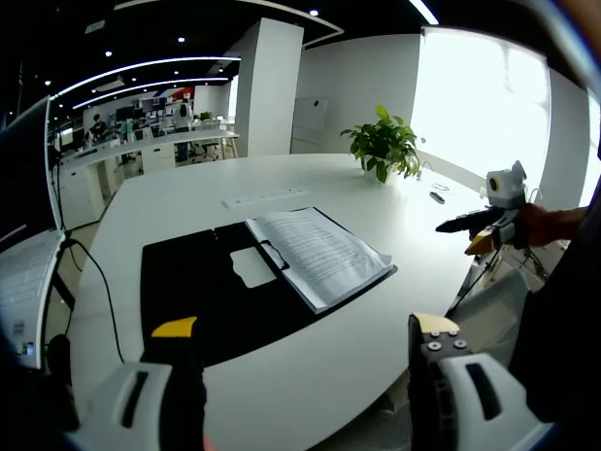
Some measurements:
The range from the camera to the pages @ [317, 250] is 16 inches.
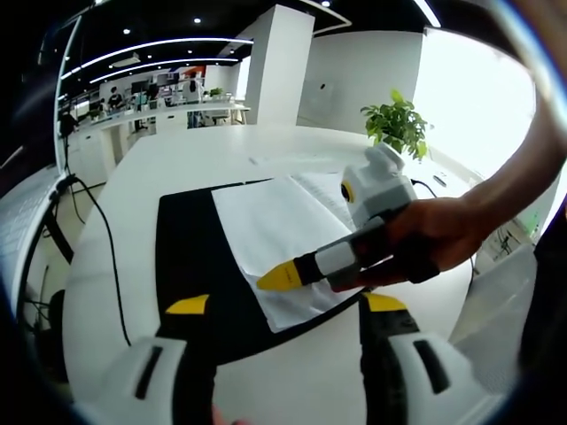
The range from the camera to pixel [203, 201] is 13 inches.
